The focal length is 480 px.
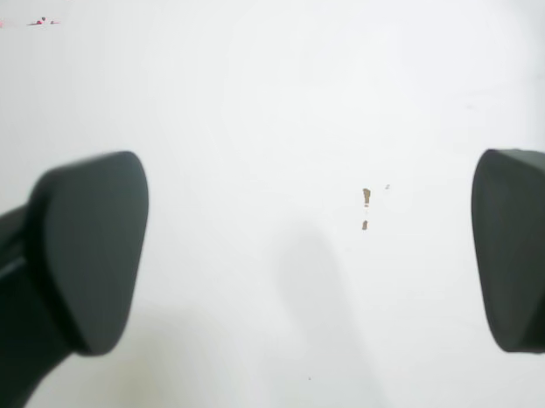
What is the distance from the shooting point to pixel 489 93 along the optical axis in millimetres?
253

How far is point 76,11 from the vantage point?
38.2cm

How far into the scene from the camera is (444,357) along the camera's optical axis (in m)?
0.193

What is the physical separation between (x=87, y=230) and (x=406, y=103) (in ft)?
0.712

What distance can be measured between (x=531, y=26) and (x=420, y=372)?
213mm

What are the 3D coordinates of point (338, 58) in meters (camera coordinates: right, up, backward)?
(0.042, 0.091, -0.294)

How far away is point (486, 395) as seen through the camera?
181 mm

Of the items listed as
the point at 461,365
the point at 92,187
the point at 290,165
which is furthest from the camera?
the point at 290,165

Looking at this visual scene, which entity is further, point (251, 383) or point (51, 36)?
point (51, 36)

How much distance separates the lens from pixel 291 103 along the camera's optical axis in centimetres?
28.4

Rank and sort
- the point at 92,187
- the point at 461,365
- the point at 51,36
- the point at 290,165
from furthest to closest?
the point at 51,36 → the point at 290,165 → the point at 461,365 → the point at 92,187

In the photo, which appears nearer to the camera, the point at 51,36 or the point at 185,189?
the point at 185,189

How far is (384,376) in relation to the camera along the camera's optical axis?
19.5 cm

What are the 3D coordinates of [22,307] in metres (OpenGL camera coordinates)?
(-0.037, -0.015, -0.075)

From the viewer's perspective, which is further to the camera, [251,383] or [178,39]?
[178,39]

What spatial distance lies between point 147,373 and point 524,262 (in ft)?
0.621

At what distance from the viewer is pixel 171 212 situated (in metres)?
0.265

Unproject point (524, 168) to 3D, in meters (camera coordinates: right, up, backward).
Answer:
(0.043, 0.006, -0.076)

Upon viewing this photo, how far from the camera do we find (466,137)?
243mm

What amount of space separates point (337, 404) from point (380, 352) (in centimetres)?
2.8

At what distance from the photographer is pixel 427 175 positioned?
23.8cm

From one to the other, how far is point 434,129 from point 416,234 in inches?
2.51

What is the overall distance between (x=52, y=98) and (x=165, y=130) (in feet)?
0.312
